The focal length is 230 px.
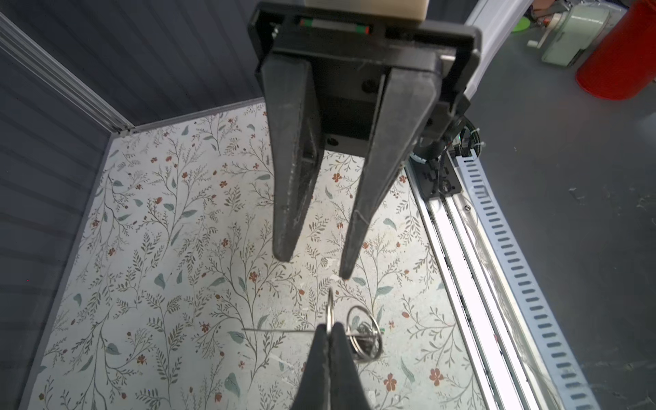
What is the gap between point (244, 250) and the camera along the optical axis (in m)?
0.434

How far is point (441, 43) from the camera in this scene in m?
0.096

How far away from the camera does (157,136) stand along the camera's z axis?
1.950 feet

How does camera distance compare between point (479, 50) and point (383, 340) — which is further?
point (383, 340)

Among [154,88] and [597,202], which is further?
[154,88]

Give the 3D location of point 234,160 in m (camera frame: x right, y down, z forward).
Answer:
(-0.215, -0.096, 0.527)

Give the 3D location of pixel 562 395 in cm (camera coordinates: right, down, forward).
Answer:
(29.9, 22.7, 29.3)

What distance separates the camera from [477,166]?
0.437 meters

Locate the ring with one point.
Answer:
(330, 305)

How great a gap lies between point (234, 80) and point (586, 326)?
2.693ft

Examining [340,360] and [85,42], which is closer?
[340,360]

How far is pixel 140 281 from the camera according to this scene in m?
0.439

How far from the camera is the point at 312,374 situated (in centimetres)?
6.8

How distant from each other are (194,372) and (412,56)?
0.475 metres

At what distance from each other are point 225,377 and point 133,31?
659mm

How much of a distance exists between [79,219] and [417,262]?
0.745 m

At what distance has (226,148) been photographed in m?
0.544

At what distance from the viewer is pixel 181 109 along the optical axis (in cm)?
66.5
